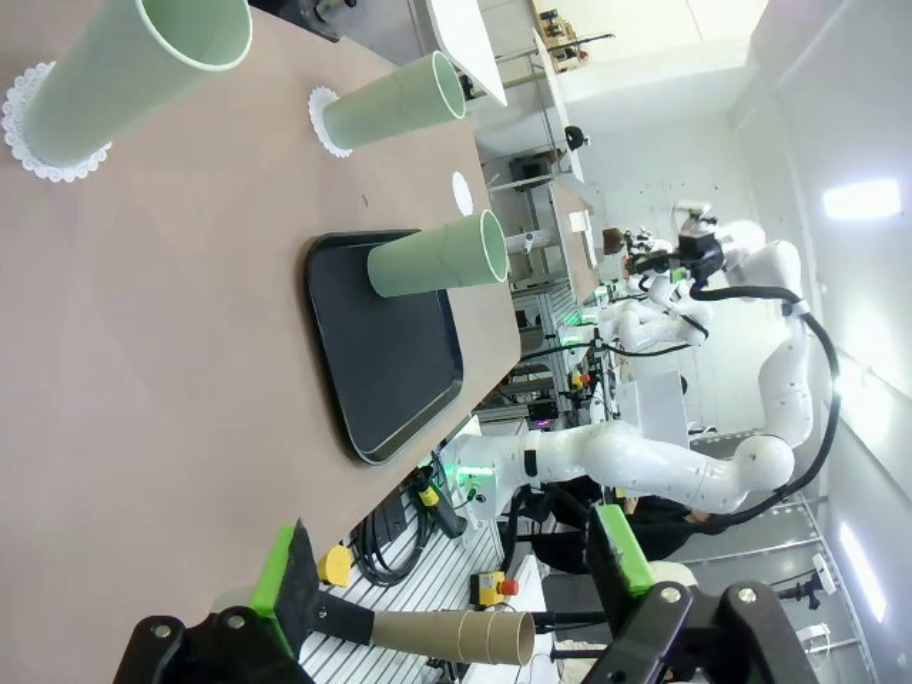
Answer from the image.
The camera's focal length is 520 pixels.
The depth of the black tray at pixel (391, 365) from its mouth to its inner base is 11 mm.
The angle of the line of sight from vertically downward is 68 deg.
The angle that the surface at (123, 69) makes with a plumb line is 4 deg.
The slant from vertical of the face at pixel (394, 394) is 89 deg.
